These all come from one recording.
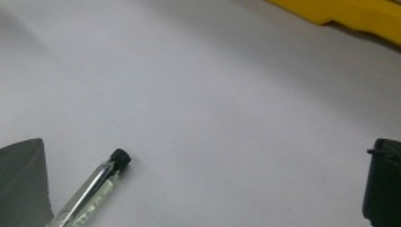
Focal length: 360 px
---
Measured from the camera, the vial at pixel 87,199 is 6 in away.
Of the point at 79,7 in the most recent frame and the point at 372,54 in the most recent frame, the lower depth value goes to the point at 372,54 in the most recent frame.
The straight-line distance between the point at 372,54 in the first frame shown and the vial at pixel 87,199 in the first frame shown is 7 in.
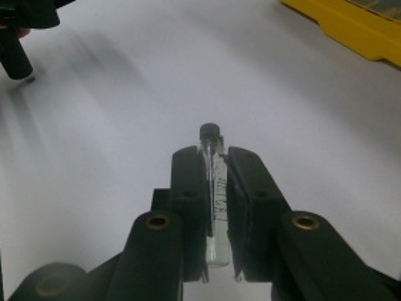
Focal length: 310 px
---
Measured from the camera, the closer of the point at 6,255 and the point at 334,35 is the point at 6,255.
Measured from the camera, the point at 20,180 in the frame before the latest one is 3 in away.
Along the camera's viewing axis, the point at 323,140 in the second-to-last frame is 7 in out.
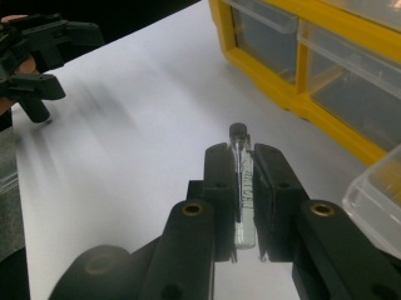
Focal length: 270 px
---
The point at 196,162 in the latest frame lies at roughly 11 in from the camera.
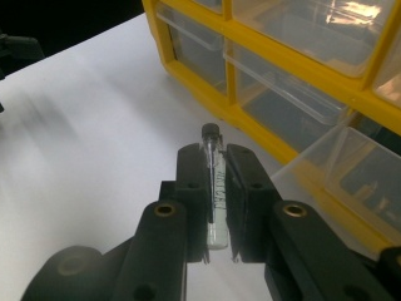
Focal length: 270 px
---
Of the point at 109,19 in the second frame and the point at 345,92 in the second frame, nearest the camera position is the point at 345,92 in the second frame.
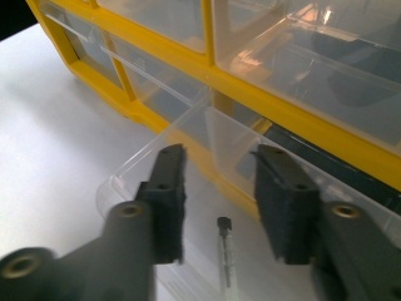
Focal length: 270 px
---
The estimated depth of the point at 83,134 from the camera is 11 in.
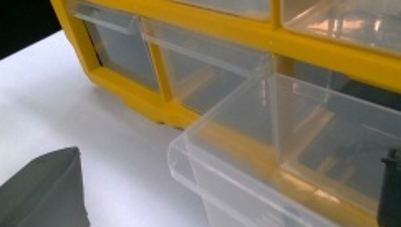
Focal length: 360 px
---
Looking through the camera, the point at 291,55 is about 7 in away.
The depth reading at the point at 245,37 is 8 in.
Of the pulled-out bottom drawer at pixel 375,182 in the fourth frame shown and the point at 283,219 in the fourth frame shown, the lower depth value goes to the point at 283,219 in the fourth frame shown.
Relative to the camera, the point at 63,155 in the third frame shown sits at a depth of 13 in.
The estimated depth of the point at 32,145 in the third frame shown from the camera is 14 in.
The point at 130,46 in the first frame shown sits 9 in from the camera.
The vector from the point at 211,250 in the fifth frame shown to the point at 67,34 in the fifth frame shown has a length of 11 in.
